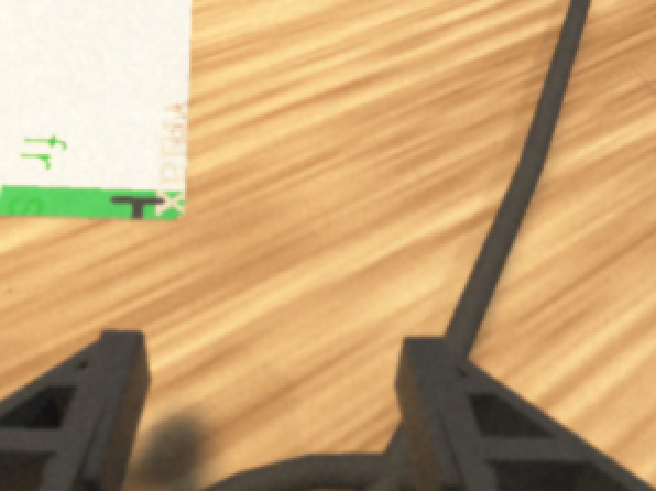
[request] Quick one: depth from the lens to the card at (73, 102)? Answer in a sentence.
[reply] The distance between the lens and the card at (73, 102) is 13.4 cm.
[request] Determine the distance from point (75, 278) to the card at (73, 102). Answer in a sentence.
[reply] The distance separating point (75, 278) and the card at (73, 102) is roughly 4.9 cm.
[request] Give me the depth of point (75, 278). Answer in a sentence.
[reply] Relative to the camera, point (75, 278) sits at a depth of 11.1 cm.
